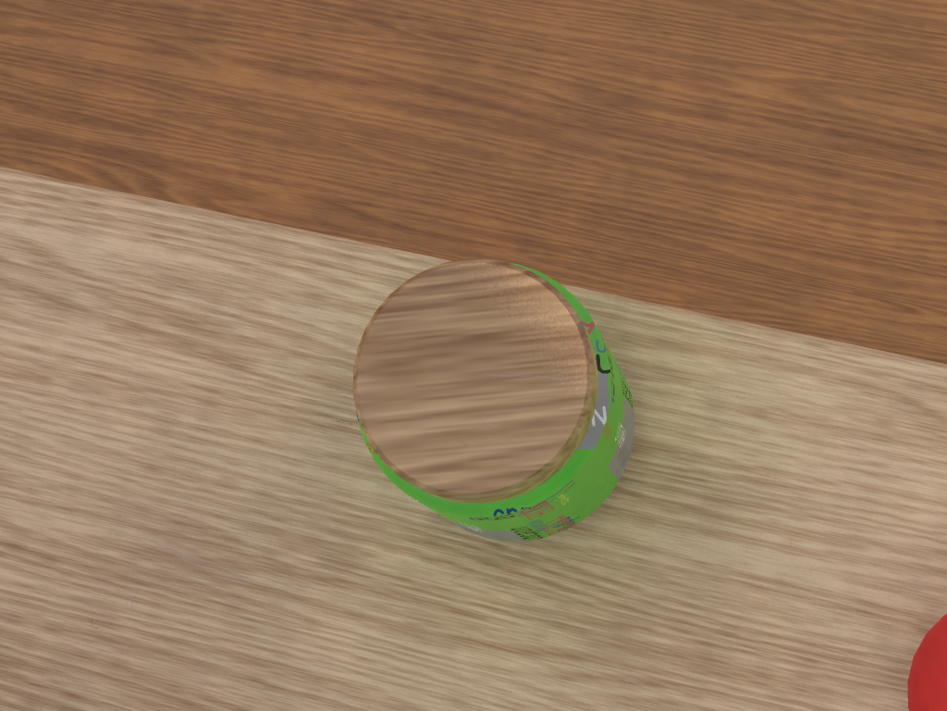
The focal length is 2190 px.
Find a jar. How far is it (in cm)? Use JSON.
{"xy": [493, 399], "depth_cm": 71.3}
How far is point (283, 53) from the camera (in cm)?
159.0
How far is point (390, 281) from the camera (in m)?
0.835
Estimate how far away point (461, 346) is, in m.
0.718
